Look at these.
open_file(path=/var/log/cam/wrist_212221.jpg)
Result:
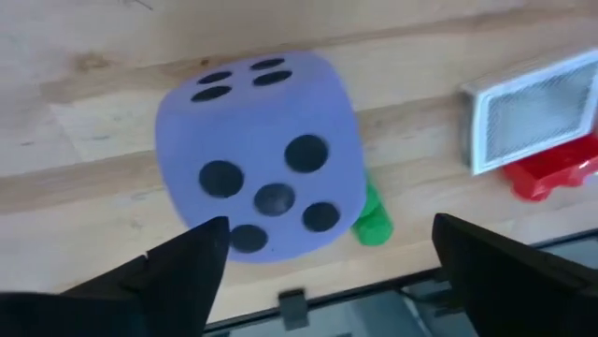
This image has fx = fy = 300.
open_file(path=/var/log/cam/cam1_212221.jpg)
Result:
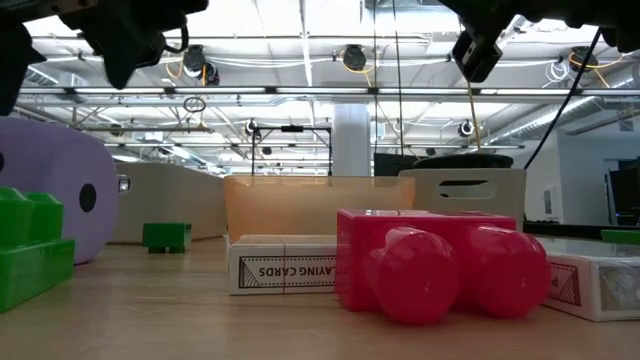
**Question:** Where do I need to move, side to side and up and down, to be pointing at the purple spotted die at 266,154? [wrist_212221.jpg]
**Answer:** left by 2.3 centimeters, up by 2.4 centimeters

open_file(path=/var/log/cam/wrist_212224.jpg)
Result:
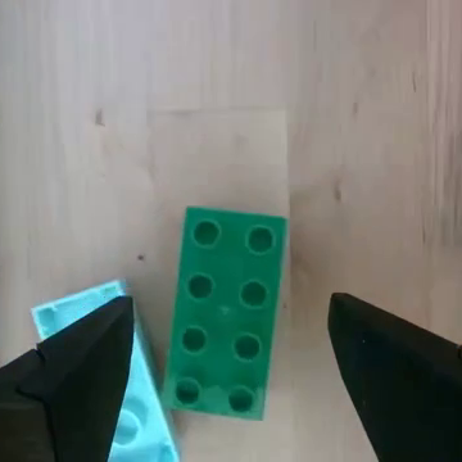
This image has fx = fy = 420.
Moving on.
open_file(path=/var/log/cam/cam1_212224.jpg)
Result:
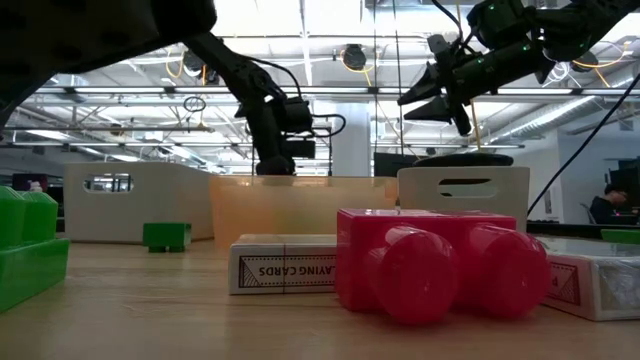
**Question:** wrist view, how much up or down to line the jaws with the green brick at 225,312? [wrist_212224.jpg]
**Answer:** down by 0.7 centimeters

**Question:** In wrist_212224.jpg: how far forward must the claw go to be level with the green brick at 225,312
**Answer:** approx. 0.9 centimeters

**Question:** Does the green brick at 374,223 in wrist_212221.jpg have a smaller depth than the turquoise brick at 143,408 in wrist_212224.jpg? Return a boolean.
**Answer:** false

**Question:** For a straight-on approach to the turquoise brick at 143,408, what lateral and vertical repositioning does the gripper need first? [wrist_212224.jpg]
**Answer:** left by 2.6 centimeters, down by 4.4 centimeters

